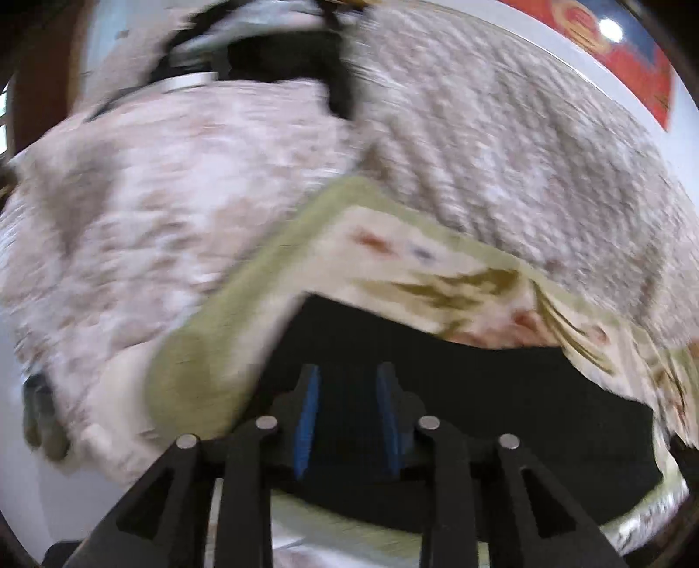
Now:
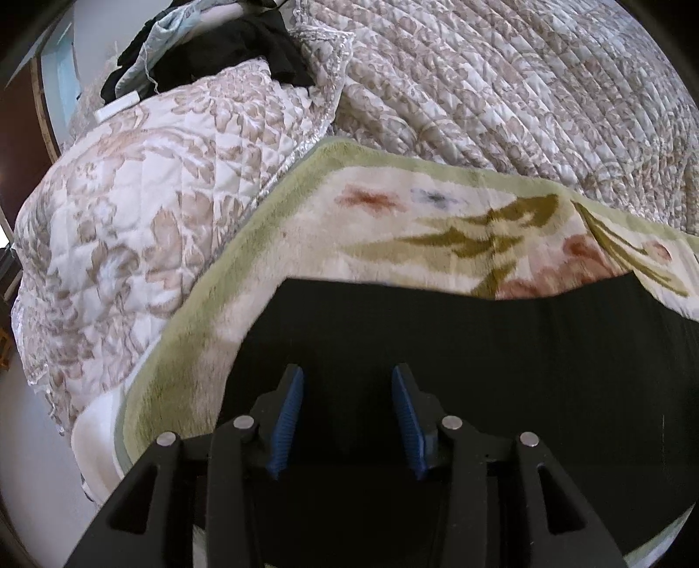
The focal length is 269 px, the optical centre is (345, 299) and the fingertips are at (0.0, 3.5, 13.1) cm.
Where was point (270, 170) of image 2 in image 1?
[302, 191]
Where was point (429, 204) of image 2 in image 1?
[417, 258]
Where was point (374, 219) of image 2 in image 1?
[375, 260]
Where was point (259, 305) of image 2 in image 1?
[284, 308]
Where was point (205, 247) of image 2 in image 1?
[246, 245]
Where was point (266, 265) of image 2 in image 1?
[292, 276]
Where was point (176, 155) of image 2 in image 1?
[241, 158]
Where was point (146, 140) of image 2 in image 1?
[220, 134]
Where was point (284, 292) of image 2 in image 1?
[306, 302]
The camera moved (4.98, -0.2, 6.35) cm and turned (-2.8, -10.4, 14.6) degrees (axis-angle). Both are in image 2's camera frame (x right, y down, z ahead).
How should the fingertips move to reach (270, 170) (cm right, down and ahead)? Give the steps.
In image 1: (302, 191)
Lens distortion: significant, but it mostly cancels in the depth
With the camera's turn undone = (302, 191) rotated by (2.8, 10.4, -14.6) degrees = (323, 186)
Shift in x = 323 - 270 = 53 px
Pixels from centre = 323 - 345 = -22 px
Depth = (focal length × move right - pixels from centre × move ahead) / shift = (269 × 4.98 - (-22) × 6.35) / 53 = (1339.62 - (-139.7)) / 53 = 1479.32 / 53 = 27.9 cm
Right of the camera ≈ -8.7 cm
Down from the camera ≈ -15.1 cm
From the fingertips = (right, down, depth) - fingertips = (-8.7, -15.1, 27.9) - (0.0, 3.5, 13.1) = (-8.7, -18.6, 14.8) cm
Between the fingers? no
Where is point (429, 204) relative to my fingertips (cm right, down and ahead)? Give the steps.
In image 1: (417, 258)
Lens distortion: too large to triangulate
Depth by eye ≈ 26.2 cm
Right of the camera ≈ 8.9 cm
Down from the camera ≈ -10.1 cm
From the fingertips = (right, down, depth) - fingertips = (8.9, -10.1, 26.2) - (0.0, 3.5, 13.1) = (8.9, -13.6, 13.1) cm
Between the fingers? no
